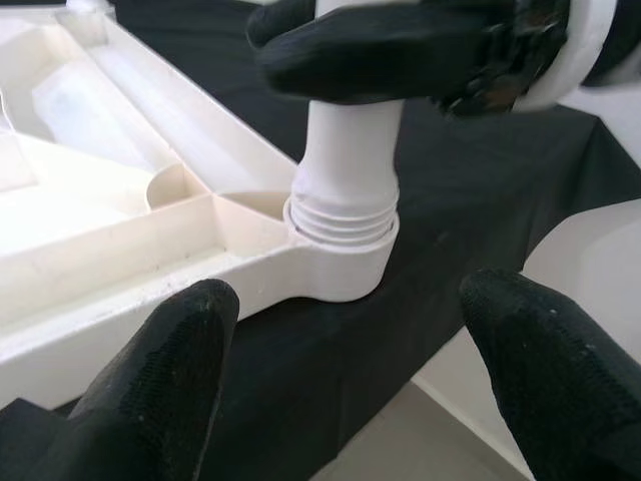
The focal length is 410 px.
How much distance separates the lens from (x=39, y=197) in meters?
0.243

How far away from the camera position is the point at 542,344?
7.2 cm

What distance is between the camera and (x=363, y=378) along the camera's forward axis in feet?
0.733

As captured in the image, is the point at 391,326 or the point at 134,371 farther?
the point at 391,326

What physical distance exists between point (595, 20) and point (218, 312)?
12.8 centimetres

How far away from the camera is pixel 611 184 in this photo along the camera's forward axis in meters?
0.431

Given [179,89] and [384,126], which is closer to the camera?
[384,126]

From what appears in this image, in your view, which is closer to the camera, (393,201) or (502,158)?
(393,201)

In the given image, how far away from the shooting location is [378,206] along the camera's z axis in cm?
20.1

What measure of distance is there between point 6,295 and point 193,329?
14.7 cm

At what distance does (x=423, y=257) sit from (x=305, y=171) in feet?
0.309

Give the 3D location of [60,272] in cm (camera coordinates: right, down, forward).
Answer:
(-12.0, 1.4, 18.5)

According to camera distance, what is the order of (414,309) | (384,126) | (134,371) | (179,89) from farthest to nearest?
1. (179,89)
2. (414,309)
3. (384,126)
4. (134,371)

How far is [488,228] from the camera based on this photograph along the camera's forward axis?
0.304 m

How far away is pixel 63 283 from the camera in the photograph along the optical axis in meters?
0.185

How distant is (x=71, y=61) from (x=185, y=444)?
42.1 cm

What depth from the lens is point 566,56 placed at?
122mm

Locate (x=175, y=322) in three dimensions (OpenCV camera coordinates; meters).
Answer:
(-0.028, 0.015, 0.077)

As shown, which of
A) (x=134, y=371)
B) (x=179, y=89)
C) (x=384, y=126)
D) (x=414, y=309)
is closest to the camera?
(x=134, y=371)

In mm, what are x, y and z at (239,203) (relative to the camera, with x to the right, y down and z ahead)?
(-46, -21, 225)

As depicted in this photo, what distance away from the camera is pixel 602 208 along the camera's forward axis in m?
0.480

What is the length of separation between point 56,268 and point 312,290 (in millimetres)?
122

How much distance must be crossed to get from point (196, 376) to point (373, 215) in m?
0.141
